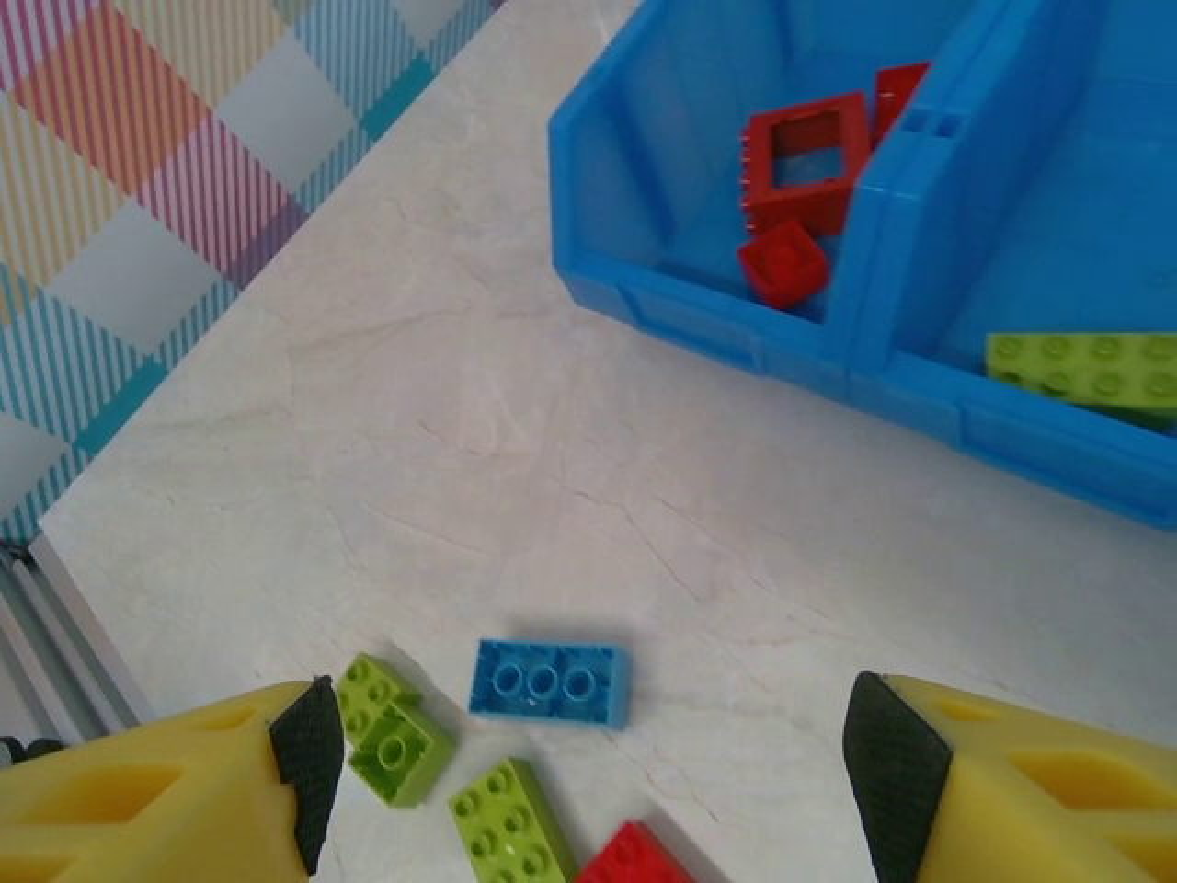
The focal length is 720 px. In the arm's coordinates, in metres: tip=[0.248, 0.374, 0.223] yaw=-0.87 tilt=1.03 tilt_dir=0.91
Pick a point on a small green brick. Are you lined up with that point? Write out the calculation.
Small green brick: at (512, 837)
Going straight down, the gripper lands at: (780, 813)
Error right in the picture ~ -0.099 m
Error up in the picture ~ -0.007 m
Picture right, in the arm's axes = (cos(yaw), sin(yaw)) = (cos(-0.87), sin(-0.87)) = (0.645, -0.764)
Picture up, in the arm's axes = (-sin(yaw), cos(yaw)) = (0.764, 0.645)
Move = error right * picture right + error up * picture up = -0.099 * (0.645, -0.764) + (-0.007) * (0.764, 0.645) = (-0.069, 0.071) m
Target = tip + move = (0.248, 0.374) + (-0.069, 0.071) = (0.179, 0.445) m
Distance to move = sqrt((-0.069)**2 + 0.071**2) = 0.099 m
Lined up (within 0.02 m)? 0.099 >= 0.02, so no
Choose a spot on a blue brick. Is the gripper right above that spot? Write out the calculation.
Blue brick: at (525, 681)
Going straight down, the gripper lands at: (780, 813)
Error right in the picture ~ -0.094 m
Error up in the picture ~ 0.051 m
Picture right, in the arm's axes = (cos(yaw), sin(yaw)) = (cos(-0.87), sin(-0.87)) = (0.645, -0.764)
Picture up, in the arm's axes = (-sin(yaw), cos(yaw)) = (0.764, 0.645)
Move = error right * picture right + error up * picture up = -0.094 * (0.645, -0.764) + 0.051 * (0.764, 0.645) = (-0.022, 0.105) m
Target = tip + move = (0.248, 0.374) + (-0.022, 0.105) = (0.226, 0.479) m
Distance to move = sqrt((-0.022)**2 + 0.105**2) = 0.107 m
Lined up (within 0.02 m)? 0.107 >= 0.02, so no
